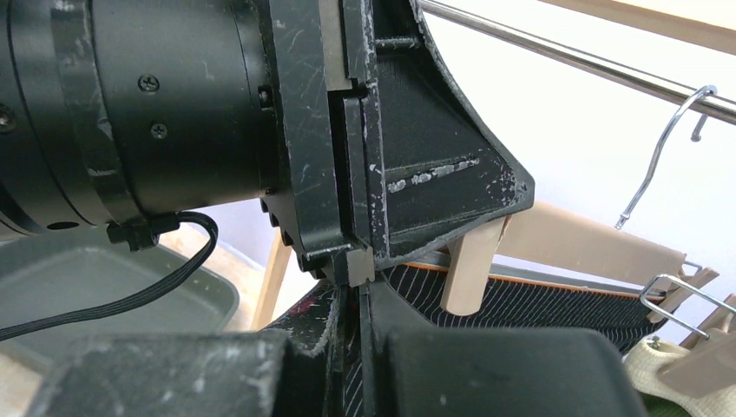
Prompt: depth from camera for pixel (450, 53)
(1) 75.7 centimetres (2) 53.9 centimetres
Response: (2) 53.9 centimetres

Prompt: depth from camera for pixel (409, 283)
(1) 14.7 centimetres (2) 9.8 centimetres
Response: (1) 14.7 centimetres

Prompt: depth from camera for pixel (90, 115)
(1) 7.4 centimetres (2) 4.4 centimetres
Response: (1) 7.4 centimetres

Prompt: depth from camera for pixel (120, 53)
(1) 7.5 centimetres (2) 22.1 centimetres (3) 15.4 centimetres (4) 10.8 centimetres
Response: (1) 7.5 centimetres

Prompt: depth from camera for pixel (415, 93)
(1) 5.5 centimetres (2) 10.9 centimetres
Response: (2) 10.9 centimetres

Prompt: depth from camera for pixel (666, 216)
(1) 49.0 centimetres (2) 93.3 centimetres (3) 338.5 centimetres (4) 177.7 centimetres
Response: (1) 49.0 centimetres

